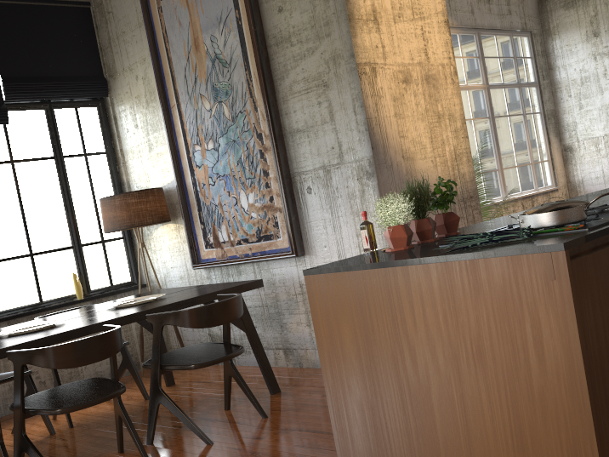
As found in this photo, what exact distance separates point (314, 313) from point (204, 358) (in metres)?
2.31

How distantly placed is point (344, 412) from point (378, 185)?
3272 millimetres

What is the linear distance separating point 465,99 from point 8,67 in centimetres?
908

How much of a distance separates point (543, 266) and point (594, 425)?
1.87 feet

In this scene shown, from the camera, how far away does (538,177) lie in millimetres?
16317

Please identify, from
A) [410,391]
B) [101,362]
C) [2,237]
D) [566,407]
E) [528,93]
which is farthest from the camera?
[528,93]

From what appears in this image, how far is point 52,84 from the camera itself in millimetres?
8403

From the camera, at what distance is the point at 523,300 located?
273 cm

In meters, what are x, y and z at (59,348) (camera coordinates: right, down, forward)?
(-1.52, 0.75, 4.59)

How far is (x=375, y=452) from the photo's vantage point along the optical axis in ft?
10.9

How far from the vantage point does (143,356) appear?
8.40 meters

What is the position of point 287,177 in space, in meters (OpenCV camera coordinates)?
(-0.16, -0.47, 7.07)

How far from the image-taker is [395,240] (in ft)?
11.8

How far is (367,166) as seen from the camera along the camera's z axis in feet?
21.3

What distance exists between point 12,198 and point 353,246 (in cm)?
387

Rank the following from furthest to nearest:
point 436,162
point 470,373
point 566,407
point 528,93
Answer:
point 528,93 > point 436,162 > point 470,373 > point 566,407

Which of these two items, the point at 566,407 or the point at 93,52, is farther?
the point at 93,52

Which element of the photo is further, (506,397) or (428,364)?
(428,364)

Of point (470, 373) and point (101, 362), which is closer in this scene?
point (470, 373)

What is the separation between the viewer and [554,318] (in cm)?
266

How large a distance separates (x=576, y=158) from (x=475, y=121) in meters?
3.35

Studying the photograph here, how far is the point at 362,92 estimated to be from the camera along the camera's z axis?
643 cm

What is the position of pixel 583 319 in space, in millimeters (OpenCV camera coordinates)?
(954, 314, 2643)
